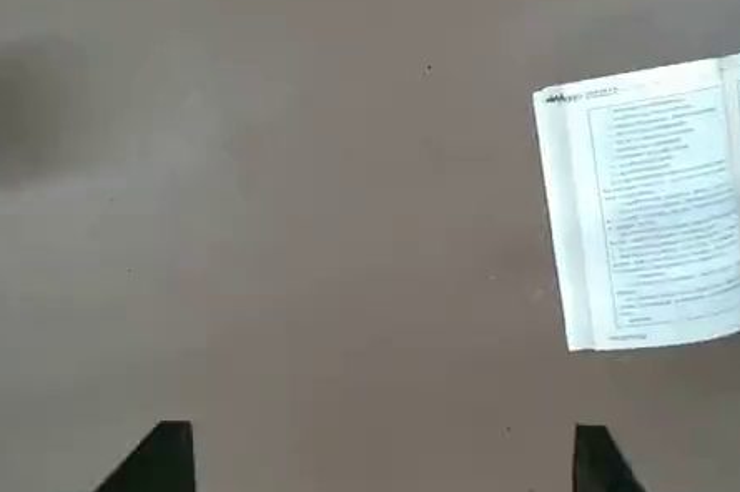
The estimate for the length of the printed page at 636,143 is 9.2 inches.
The width of the printed page at 636,143 is 6.1 inches.
In this image, the depth of the book at 735,190 is roughly 22.2 inches.
